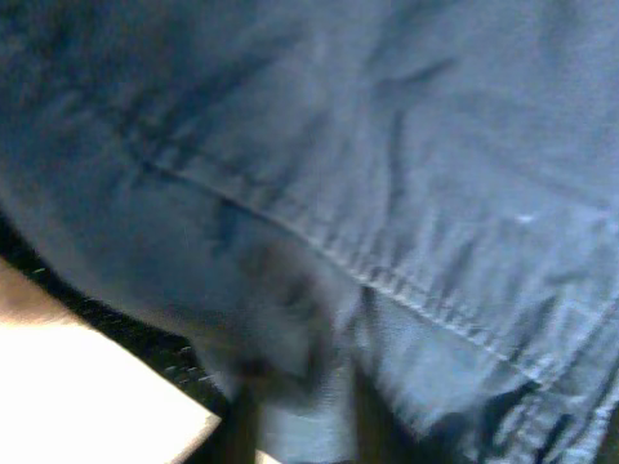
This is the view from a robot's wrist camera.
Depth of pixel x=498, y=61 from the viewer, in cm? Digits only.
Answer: 14.0
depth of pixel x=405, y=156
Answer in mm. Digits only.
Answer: 132
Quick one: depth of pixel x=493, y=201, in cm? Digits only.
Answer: 15.0
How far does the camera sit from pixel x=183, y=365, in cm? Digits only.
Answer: 11.8
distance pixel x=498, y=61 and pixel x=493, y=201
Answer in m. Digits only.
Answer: 0.048
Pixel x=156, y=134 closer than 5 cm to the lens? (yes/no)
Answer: No.
